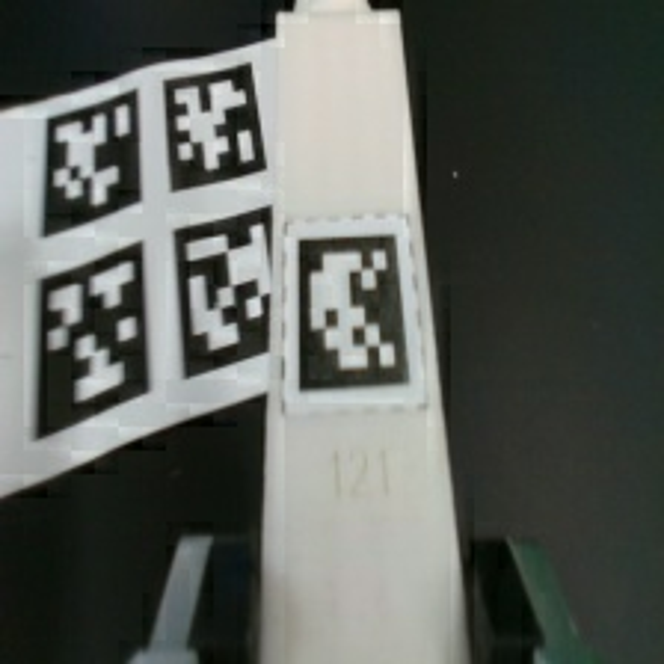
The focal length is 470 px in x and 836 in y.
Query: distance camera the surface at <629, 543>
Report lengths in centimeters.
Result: 18 cm
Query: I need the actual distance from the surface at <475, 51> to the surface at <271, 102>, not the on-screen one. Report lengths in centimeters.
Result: 12 cm
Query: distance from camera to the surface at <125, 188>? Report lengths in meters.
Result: 0.23 m
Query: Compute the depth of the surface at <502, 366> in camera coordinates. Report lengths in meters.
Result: 0.20 m
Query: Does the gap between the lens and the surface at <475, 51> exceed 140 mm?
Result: yes
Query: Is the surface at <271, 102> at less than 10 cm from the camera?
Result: no
